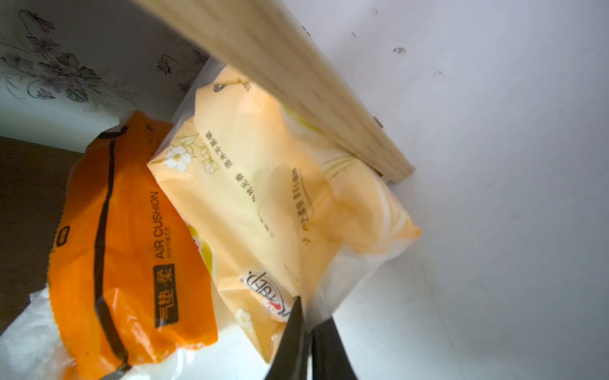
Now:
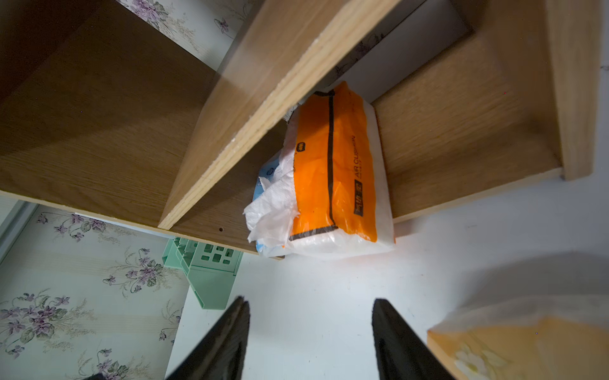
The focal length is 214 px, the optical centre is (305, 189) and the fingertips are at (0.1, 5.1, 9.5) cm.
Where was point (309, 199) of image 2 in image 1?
[80, 331]
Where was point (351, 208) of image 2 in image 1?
[150, 321]
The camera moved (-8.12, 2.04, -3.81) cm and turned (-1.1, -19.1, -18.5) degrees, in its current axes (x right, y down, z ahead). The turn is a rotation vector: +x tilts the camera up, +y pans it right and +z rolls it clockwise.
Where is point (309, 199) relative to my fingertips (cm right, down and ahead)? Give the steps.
Same point in image 1: (80, 331)
Lens distortion: small
Without the rotation = (80, 331) rotated by (1.1, 19.1, 18.5) degrees = (173, 243)
Shift in x = 173 − 309 = -136 px
Pixels from centre = 173 − 305 = -132 px
Depth = (focal length × move right − pixels from centre × move ahead) / shift = (214 × (-8.12) − (-132) × (-3.81)) / (-136) = (-1737.68 − 502.92) / (-136) = -2240.6 / (-136) = 16.5 cm
Right of the camera = (x − centre x) × depth / focal length = (309 − 305) × 16.5 / 214 = 0.3 cm
Down from the camera = (y − centre y) × depth / focal length = (199 − 189) × 16.5 / 214 = 0.8 cm
Offset = (right, down, depth) − fingertips = (0.3, 0.8, 16.5) − (0.1, 5.1, 9.5) = (0.2, -4.3, 7.0) cm
If I closed now, would that point be between the fingertips? no
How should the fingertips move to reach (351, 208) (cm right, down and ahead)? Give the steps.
Same point in image 1: (150, 321)
Lens distortion: small
Without the rotation = (150, 321) rotated by (1.1, 19.1, 18.5) degrees = (215, 258)
Shift in x = 215 − 351 = -136 px
Pixels from centre = 215 − 305 = -90 px
Depth = (focal length × move right − pixels from centre × move ahead) / shift = (214 × (-8.12) − (-90) × (-3.81)) / (-136) = (-1737.68 − 342.9) / (-136) = -2080.58 / (-136) = 15.3 cm
Right of the camera = (x − centre x) × depth / focal length = (351 − 305) × 15.3 / 214 = 3.3 cm
Down from the camera = (y − centre y) × depth / focal length = (208 − 189) × 15.3 / 214 = 1.4 cm
Offset = (right, down, depth) − fingertips = (3.3, 1.4, 15.3) − (0.1, 5.1, 9.5) = (3.2, -3.7, 5.8) cm
If I closed now, would that point be between the fingertips? no
